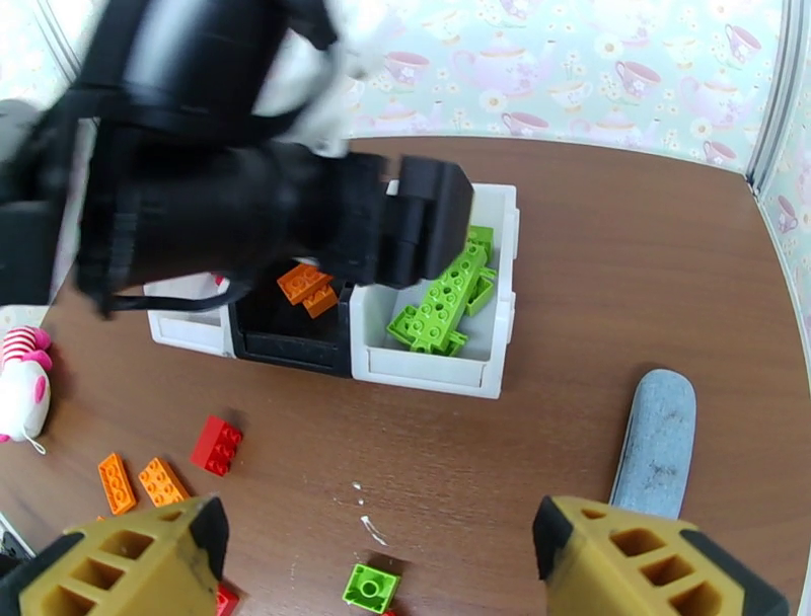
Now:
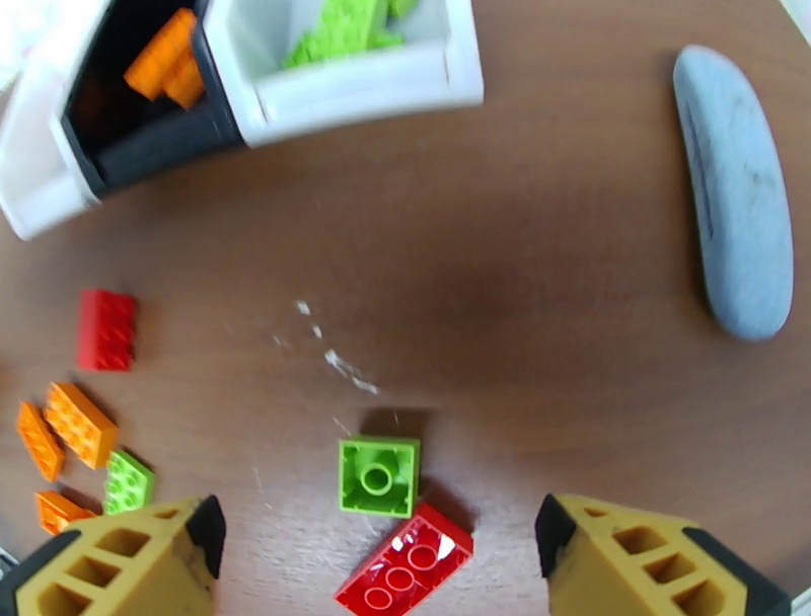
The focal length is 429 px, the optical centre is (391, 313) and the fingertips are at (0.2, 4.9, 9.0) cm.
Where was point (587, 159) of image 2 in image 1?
[552, 443]
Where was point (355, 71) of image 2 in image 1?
[430, 360]
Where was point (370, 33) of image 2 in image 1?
[446, 333]
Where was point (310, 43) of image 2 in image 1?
[408, 318]
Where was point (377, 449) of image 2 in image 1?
[375, 573]
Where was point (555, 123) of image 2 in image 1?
[541, 414]
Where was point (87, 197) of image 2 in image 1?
[228, 352]
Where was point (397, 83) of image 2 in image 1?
[451, 375]
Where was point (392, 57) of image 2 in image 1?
[453, 360]
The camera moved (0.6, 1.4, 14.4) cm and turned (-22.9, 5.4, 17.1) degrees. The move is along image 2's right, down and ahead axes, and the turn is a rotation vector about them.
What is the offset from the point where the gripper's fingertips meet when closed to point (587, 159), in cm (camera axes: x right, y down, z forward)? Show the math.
In image 1: (552, 443)
Lens distortion: small
With the camera's turn undone = (552, 443) rotated by (22.9, -5.4, -17.1) degrees = (509, 224)
Parallax in x = 509 − 587 = -78 px
Pixels from centre = 509 − 391 = 118 px
Depth = (focal length × move right − pixels from centre × move ahead) ÷ parallax = (429 × 0.6 − 118 × 14.4) ÷ (-78) = (257.4 − 1699.2) ÷ (-78) = -1441.8 ÷ (-78) = 18.5 cm
Right of the camera ≈ 9.8 cm
Down from the camera ≈ -7.7 cm
From the fingertips = (right, down, depth) − fingertips = (9.8, -7.7, 18.5) − (0.2, 4.9, 9.0) = (9.6, -12.6, 9.5) cm
Between the fingers? no
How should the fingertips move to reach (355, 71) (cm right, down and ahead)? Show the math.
In image 1: (430, 360)
Lens distortion: too large to triangulate
Depth by eye ≈ 16.9 cm
Right of the camera ≈ -1.6 cm
Down from the camera ≈ -10.9 cm
From the fingertips = (right, down, depth) − fingertips = (-1.6, -10.9, 16.9) − (0.2, 4.9, 9.0) = (-1.8, -15.8, 7.9) cm
Between the fingers? no
